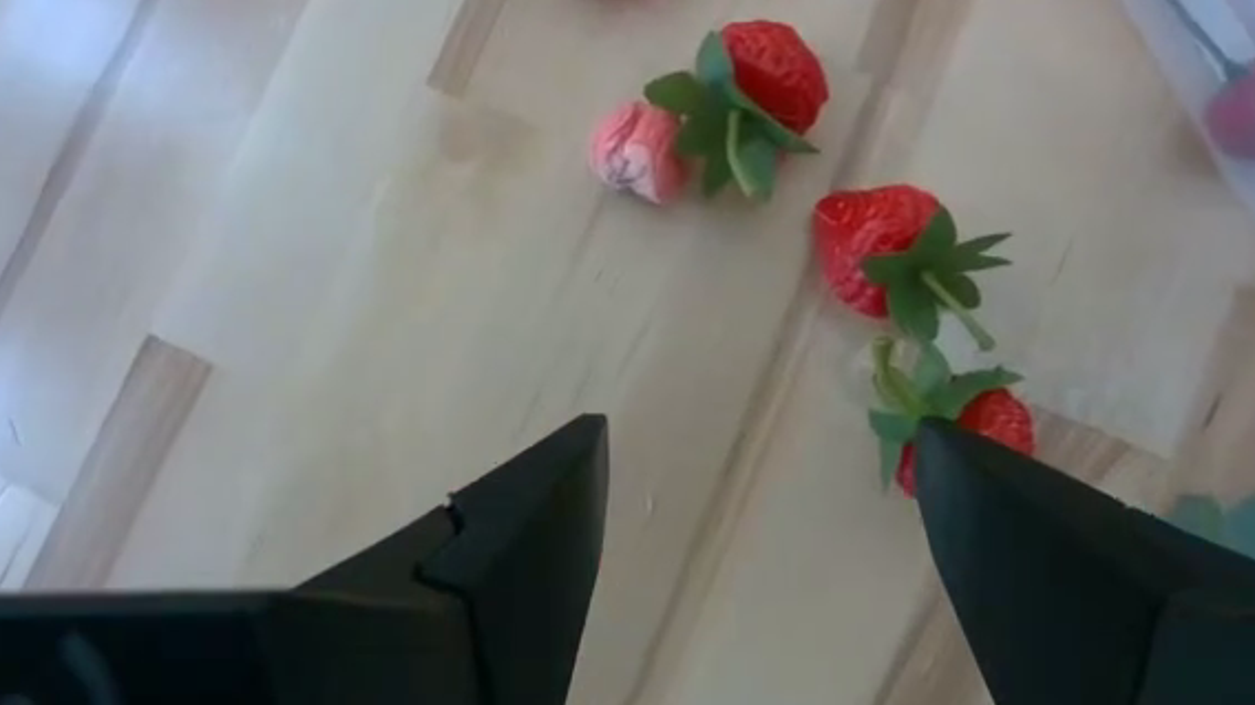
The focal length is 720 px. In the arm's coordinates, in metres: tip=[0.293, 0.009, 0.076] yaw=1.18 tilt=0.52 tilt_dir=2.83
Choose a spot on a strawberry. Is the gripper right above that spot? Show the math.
Strawberry: pixel (747, 102)
Spot straight below the gripper: (751, 446)
Gap right in the image ~ -0.001 m
Gap up in the image ~ 0.079 m
Image right, in the arm's axes = (cos(yaw), sin(yaw)) = (cos(1.18), sin(1.18)) = (0.381, 0.925)
Image up, in the arm's axes = (-sin(yaw), cos(yaw)) = (-0.925, 0.381)
Move = gap right * image right + gap up * image up = -0.001 * (0.381, 0.925) + 0.079 * (-0.925, 0.381) = (-0.073, 0.029) m
New position = tip + move = (0.293, 0.009) + (-0.073, 0.029) = (0.220, 0.038) m
Length of the move = sqrt((-0.073)**2 + 0.029**2) = 0.079 m
Lined up (within 0.02 m)? 0.079 >= 0.02, so no
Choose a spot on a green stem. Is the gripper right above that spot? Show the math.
Green stem: pixel (929, 279)
Spot straight below the gripper: (751, 446)
Gap right in the image ~ 0.040 m
Gap up in the image ~ 0.037 m
Image right, in the arm's axes = (cos(yaw), sin(yaw)) = (cos(1.18), sin(1.18)) = (0.381, 0.925)
Image up, in the arm's axes = (-sin(yaw), cos(yaw)) = (-0.925, 0.381)
Move = gap right * image right + gap up * image up = 0.040 * (0.381, 0.925) + 0.037 * (-0.925, 0.381) = (-0.019, 0.051) m
New position = tip + move = (0.293, 0.009) + (-0.019, 0.051) = (0.274, 0.060) m
Length of the move = sqrt((-0.019)**2 + 0.051**2) = 0.054 m
Lined up (within 0.02 m)? 0.054 >= 0.02, so no
